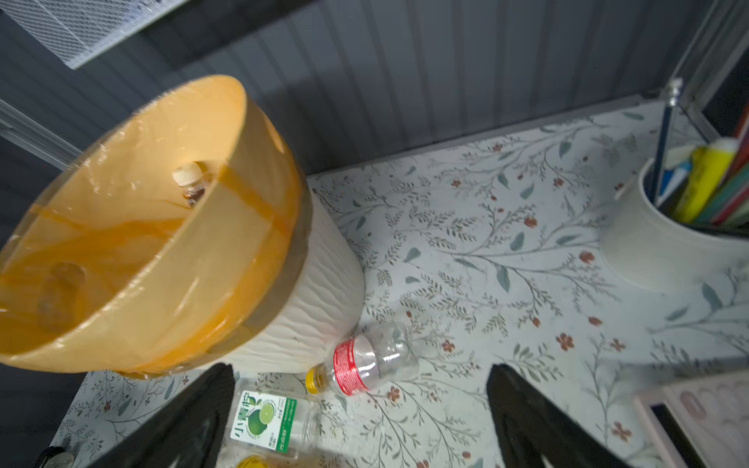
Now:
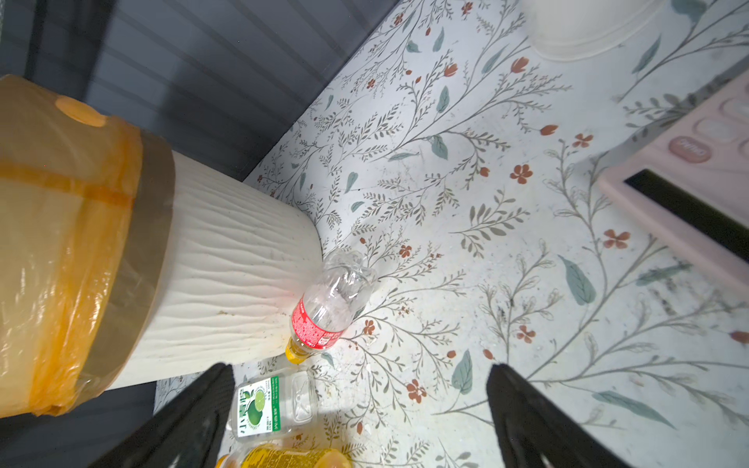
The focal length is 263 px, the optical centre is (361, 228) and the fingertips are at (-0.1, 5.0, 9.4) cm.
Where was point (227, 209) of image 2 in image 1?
[330, 249]
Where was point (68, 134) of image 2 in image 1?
[275, 164]
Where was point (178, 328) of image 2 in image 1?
[264, 343]
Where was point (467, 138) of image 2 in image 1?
[529, 286]
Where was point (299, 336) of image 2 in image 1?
[337, 378]
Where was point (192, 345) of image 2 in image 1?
[259, 357]
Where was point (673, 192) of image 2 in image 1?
[677, 430]
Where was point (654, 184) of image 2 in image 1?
[668, 420]
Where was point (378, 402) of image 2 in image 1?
[384, 464]
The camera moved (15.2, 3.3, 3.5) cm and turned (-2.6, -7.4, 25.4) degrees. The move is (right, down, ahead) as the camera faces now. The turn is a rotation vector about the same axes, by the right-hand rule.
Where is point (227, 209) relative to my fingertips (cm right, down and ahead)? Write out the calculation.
Same point in image 1: (330, 249)
Lens distortion: small
Without the rotation = (330, 249) rotated by (2.6, 7.4, -25.4) degrees = (372, 241)
Parallax in x = 372 - 227 = 145 px
Pixels from centre = 372 - 361 = 11 px
Depth = (focal length · move right - pixels from centre · move ahead) / parallax = (263 · 15.2 - 11 · 3.5) / 145 = (3997.6 - 38.5) / 145 = 3959.1 / 145 = 27.3 cm
Right of the camera = (x - centre x) · depth / focal length = (227 - 361) · 27.3 / 263 = -13.9 cm
Down from the camera = (y - centre y) · depth / focal length = (209 - 228) · 27.3 / 263 = -2.0 cm
From the fingertips = (right, down, depth) - fingertips = (-13.9, -2.0, 27.3) - (-0.1, 5.0, 9.4) = (-13.8, -7.0, 17.9) cm
Between the fingers? no
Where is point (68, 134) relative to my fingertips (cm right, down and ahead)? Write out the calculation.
Same point in image 1: (275, 164)
Lens distortion: small
Without the rotation = (275, 164) rotated by (2.6, 7.4, -25.4) degrees = (289, 189)
Parallax in x = 289 - 68 = 221 px
Pixels from centre = 289 - 361 = -72 px
Depth = (focal length · move right - pixels from centre · move ahead) / parallax = (263 · 15.2 - (-72) · 3.5) / 221 = (3997.6 - (-252)) / 221 = 4249.6 / 221 = 19.2 cm
Right of the camera ≈ -21.4 cm
Down from the camera ≈ -6.4 cm
From the fingertips = (right, down, depth) - fingertips = (-21.4, -6.4, 19.2) - (-0.1, 5.0, 9.4) = (-21.3, -11.4, 9.8) cm
Between the fingers? no
